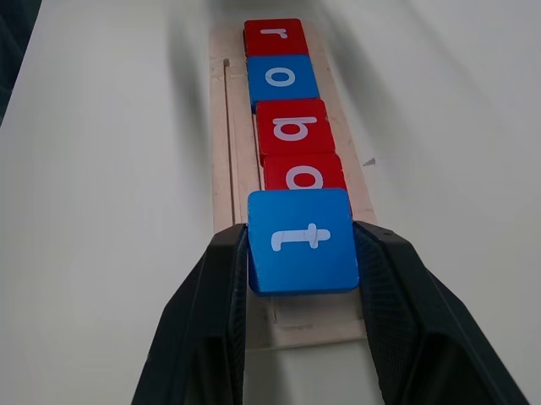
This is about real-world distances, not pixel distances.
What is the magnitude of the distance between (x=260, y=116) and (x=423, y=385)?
0.332ft

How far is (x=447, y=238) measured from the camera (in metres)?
0.13

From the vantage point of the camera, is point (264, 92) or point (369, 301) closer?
point (369, 301)

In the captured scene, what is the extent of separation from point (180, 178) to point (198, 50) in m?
0.08

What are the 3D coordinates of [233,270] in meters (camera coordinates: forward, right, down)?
(0.072, -0.007, 0.015)

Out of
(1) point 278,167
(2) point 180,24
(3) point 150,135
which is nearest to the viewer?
(1) point 278,167

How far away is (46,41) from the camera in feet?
0.59

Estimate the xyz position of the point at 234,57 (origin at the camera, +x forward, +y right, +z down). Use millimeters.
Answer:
(161, -15, -70)

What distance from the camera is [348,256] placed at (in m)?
0.09

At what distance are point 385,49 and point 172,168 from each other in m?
0.13

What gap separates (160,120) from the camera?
15.4 cm

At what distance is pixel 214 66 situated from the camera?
0.16 metres

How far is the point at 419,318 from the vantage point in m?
0.06

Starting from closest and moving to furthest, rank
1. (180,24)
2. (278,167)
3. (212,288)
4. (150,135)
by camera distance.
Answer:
(212,288) < (278,167) < (150,135) < (180,24)

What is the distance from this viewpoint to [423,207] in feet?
0.44

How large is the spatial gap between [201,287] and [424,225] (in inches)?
3.87

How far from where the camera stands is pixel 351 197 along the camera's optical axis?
12.6 centimetres

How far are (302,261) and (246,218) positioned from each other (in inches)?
1.36

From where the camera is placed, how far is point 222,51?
164 millimetres

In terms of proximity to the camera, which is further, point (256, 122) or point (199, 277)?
point (256, 122)

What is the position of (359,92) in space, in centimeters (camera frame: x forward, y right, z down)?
(16.7, 4.7, -5.5)

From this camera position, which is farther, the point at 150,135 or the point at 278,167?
the point at 150,135

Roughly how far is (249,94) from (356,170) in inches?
2.13
